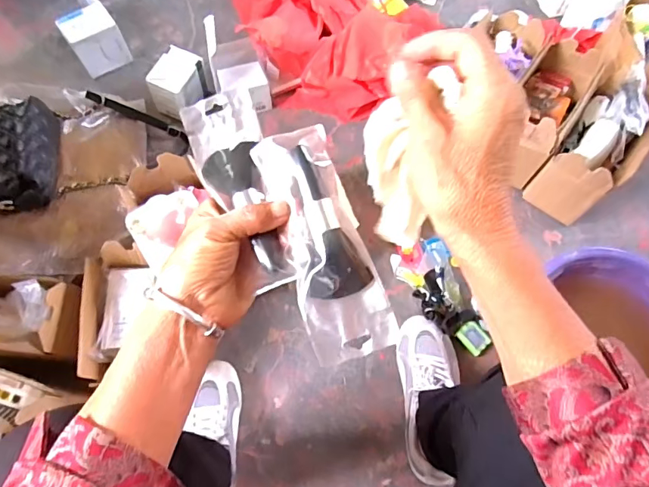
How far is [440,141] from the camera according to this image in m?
0.234

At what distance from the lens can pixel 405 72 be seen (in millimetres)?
257

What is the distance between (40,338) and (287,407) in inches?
14.73

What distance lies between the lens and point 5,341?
0.644 meters

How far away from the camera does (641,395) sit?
0.237m

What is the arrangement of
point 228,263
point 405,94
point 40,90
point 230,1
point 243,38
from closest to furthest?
point 405,94
point 228,263
point 40,90
point 243,38
point 230,1

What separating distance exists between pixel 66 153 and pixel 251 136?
61.0cm

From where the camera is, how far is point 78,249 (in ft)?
2.377

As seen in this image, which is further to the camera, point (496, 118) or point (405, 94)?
point (405, 94)

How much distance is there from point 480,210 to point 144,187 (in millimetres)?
624

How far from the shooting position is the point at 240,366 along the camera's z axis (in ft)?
2.442

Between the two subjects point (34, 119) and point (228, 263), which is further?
point (34, 119)

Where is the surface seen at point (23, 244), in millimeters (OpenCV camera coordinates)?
(-478, 2, 706)

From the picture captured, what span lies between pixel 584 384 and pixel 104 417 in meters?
0.271

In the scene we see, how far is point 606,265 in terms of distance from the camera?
736mm

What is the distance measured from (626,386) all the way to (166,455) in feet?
0.891

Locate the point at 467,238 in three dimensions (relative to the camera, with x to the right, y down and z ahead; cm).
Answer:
(7.9, -0.3, 24.6)

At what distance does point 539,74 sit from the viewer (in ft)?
2.792

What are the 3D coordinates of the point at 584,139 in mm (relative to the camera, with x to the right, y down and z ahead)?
(434, -174, 745)

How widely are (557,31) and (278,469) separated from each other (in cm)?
105.7

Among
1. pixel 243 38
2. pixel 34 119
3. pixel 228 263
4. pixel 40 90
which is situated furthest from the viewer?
pixel 243 38

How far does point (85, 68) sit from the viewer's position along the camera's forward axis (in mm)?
974

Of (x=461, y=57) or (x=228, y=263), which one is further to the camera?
(x=228, y=263)
